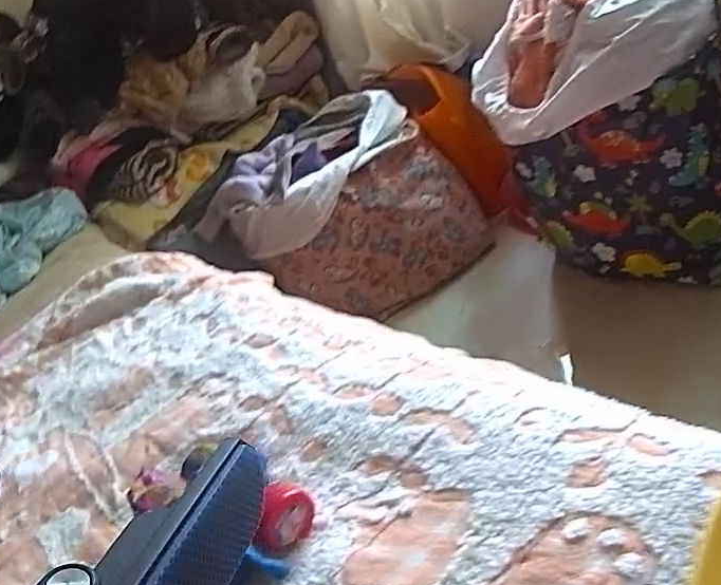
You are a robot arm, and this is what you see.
> What depth does the camera see pixel <700, 341> at? A rough figure will do.
Its depth is about 968mm.
> What depth does the camera see pixel <79, 50> at? A rough figure will do.
Its depth is about 1537mm.
> What depth does the camera see pixel <321, 57> at? A rough figure will do.
Its depth is about 1788mm.
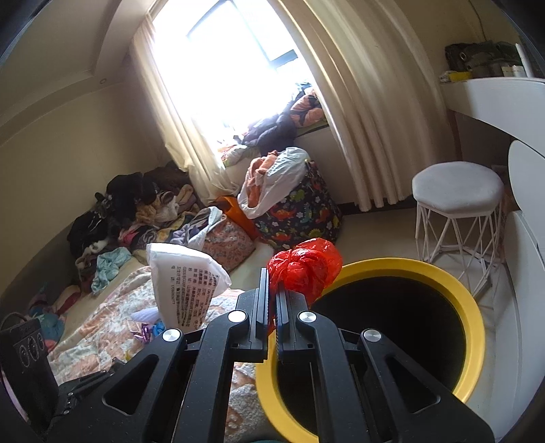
> What depth does the camera see pixel <278, 55> at? A rough figure will do.
Its depth is about 1552mm.
> What depth does the camera see pixel <110, 332> at? A rough figure will do.
Its depth is about 425mm.
> What depth does the camera see pixel <245, 150> at? A rough figure will do.
Its depth is about 1593mm.
